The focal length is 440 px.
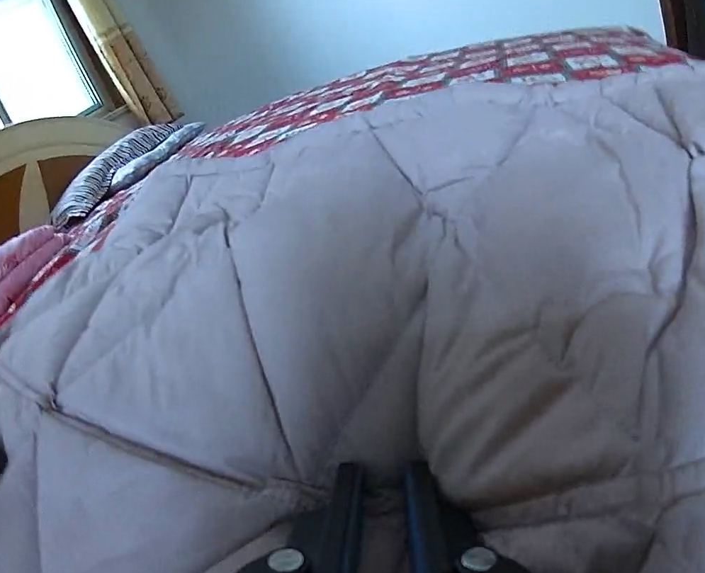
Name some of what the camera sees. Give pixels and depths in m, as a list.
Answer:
- quilted coat (535, 309): 0.103 m
- striped pillow (130, 167): 1.299 m

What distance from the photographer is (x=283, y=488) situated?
104 mm

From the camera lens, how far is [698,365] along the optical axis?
0.073 metres

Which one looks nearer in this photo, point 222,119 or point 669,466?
point 669,466

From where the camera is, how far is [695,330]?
0.079 metres

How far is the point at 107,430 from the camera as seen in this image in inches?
4.78

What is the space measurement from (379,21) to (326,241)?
86.44 inches

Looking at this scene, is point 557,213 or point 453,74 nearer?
point 557,213

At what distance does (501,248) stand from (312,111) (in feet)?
2.597

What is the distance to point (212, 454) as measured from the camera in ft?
0.359

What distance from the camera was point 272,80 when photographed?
2212 millimetres

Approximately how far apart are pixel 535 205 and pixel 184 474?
0.435 feet

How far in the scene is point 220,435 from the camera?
0.113m

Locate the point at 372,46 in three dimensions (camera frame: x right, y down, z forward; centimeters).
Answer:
(7.7, -124.1, 197.8)

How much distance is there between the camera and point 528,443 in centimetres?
8.3

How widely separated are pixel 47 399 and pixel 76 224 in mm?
1358

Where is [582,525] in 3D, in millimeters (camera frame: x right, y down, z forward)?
(47, 47, 69)

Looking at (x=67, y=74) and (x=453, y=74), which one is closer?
(x=453, y=74)
